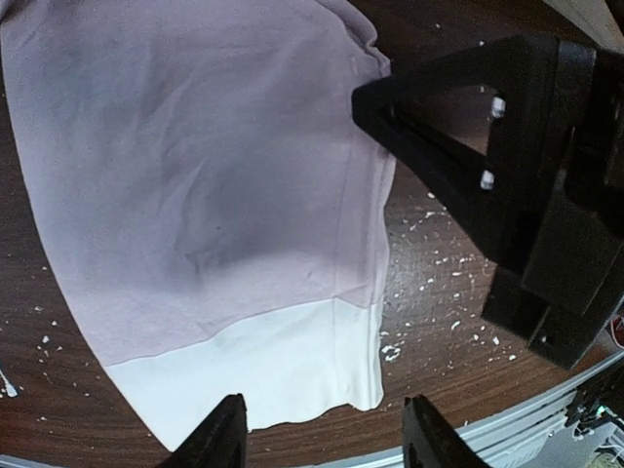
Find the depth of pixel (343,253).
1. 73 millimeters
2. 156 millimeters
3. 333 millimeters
2

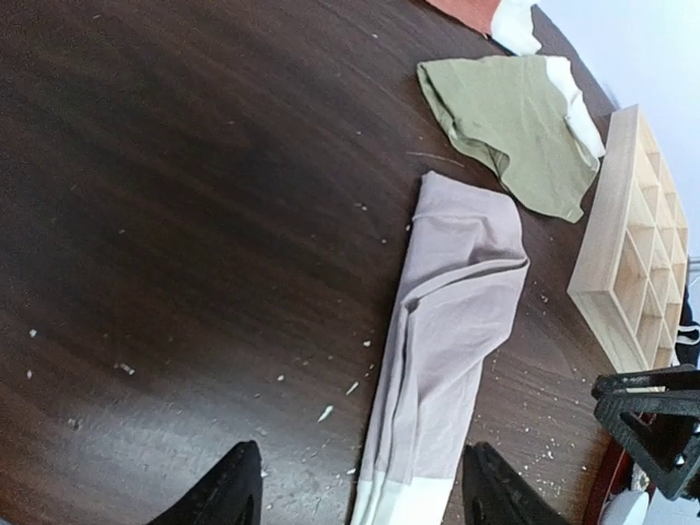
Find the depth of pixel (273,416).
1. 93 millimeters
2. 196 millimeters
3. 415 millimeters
2

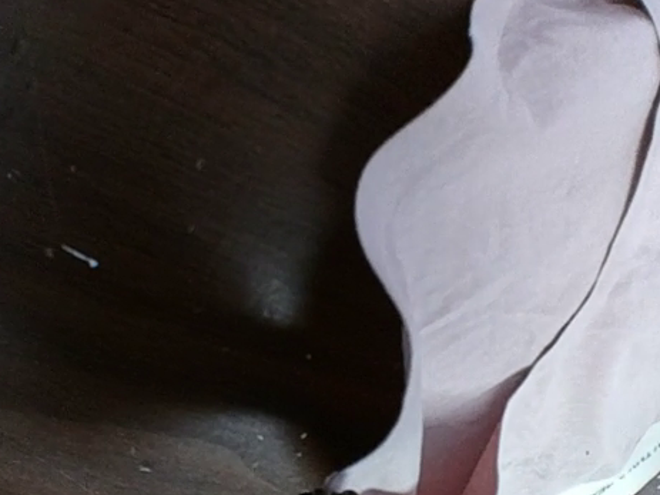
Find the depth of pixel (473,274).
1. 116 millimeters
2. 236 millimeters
1

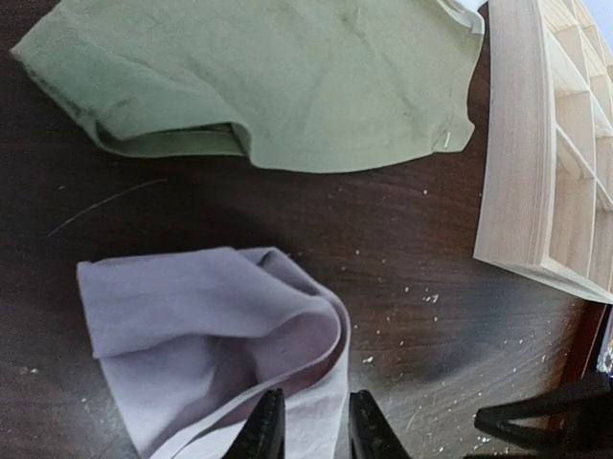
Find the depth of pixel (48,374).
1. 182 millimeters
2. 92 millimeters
2

